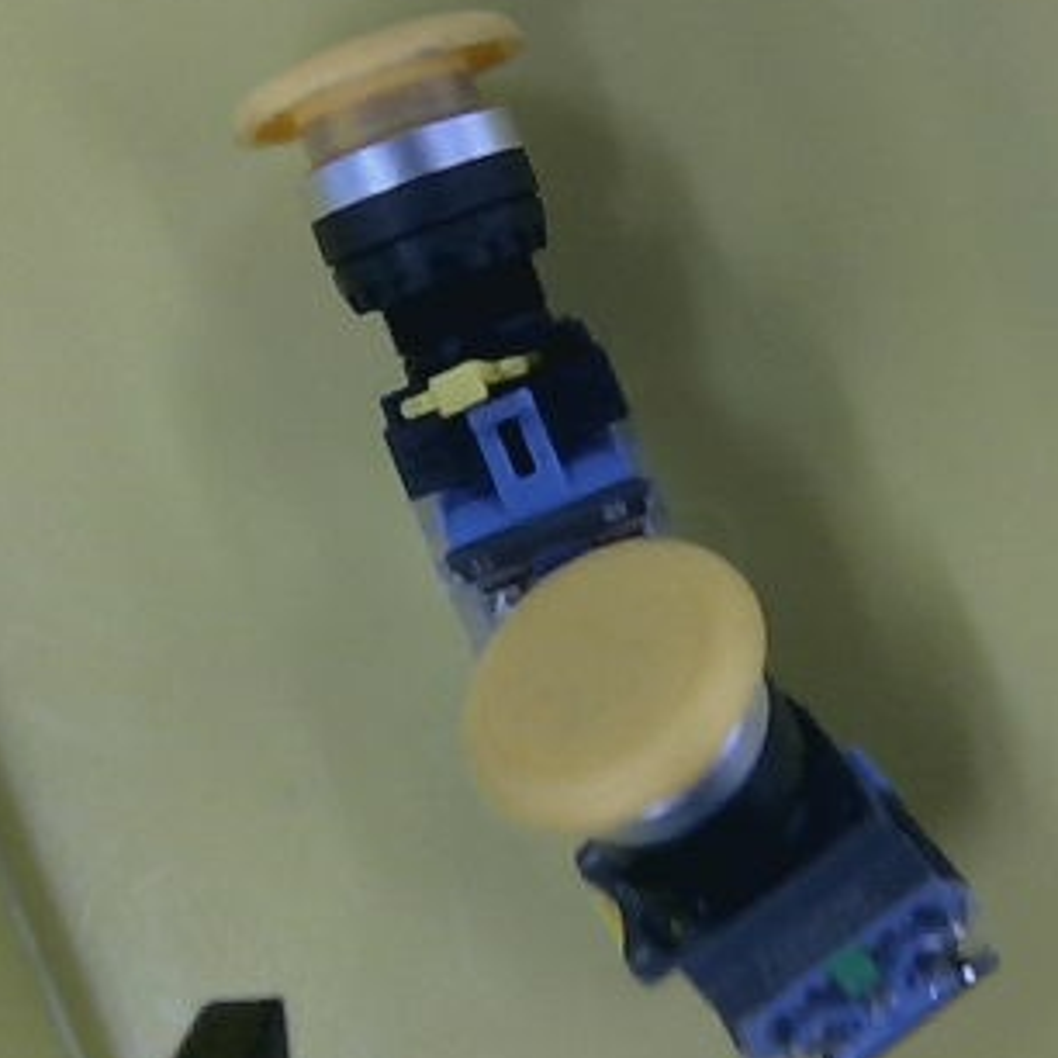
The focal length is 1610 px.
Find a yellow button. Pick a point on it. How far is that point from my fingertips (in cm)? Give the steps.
Where the fingertips would meet: pixel (768, 1025), depth ~ 16.0 cm
Yellow button: pixel (617, 686), depth ~ 18.0 cm
Forward = object depth - fingertip depth = 18.0 - 16.0 = 2.0 cm
Right of the fingertips ~ -1.5 cm
Down from the fingertips ~ -3.1 cm
Total distance = sqrt(forward**2 + right**2 + down**2) = sqrt(2.0**2 + (-1.5)**2 + (-3.1)**2) = 4.0 cm
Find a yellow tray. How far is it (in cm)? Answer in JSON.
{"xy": [1052, 91], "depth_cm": 23.5}
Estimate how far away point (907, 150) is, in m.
0.234
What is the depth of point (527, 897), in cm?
23.8
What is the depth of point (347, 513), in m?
0.230
